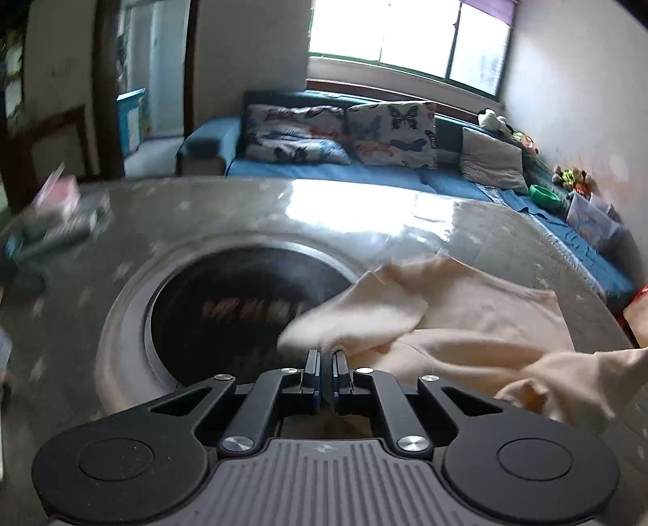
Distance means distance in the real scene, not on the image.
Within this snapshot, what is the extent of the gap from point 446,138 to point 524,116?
3.849 ft

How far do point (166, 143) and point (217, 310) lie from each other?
352.7 cm

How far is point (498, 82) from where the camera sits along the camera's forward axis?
7.461 feet

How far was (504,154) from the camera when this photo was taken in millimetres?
1888

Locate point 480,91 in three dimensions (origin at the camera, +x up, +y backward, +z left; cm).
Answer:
(201.1, -234.8, -160.2)

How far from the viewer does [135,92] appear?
2.230 m

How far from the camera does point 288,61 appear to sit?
1.597m

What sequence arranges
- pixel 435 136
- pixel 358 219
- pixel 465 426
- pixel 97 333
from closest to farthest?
pixel 465 426
pixel 97 333
pixel 358 219
pixel 435 136

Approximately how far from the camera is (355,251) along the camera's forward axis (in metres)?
0.397

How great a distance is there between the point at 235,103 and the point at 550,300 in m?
2.081

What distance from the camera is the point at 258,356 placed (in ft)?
0.847

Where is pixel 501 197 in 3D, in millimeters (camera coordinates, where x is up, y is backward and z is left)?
(604, -1769, -1211)

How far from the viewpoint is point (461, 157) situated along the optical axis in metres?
1.971

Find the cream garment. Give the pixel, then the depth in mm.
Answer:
(466,320), 315 mm

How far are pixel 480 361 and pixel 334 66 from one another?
2.710m

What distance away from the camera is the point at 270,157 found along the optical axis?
60.30 inches

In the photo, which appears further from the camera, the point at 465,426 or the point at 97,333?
the point at 97,333

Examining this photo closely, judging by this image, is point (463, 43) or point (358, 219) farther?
point (463, 43)
